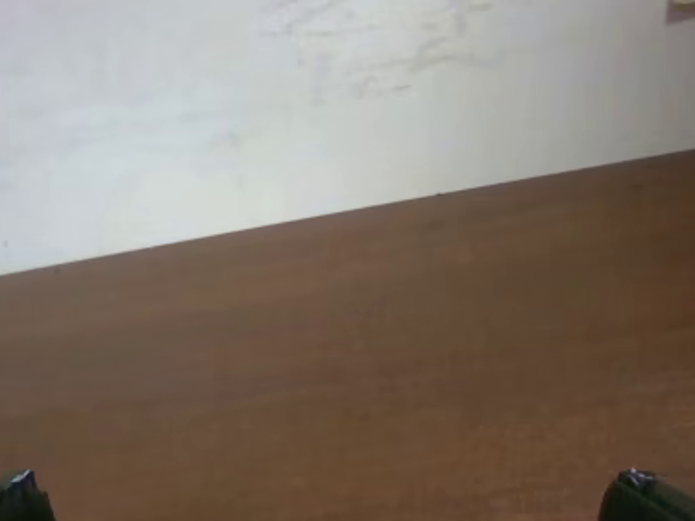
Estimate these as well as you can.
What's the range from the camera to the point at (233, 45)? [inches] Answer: I'd say 21.6 in.
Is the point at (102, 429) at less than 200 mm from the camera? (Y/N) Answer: N
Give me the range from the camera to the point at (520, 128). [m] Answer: 0.600 m or so.
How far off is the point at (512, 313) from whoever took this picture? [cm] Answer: The depth is 42.5 cm.
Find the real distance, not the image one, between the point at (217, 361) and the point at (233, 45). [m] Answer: Best guess: 0.294 m.
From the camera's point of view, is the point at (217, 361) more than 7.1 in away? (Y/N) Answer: Y
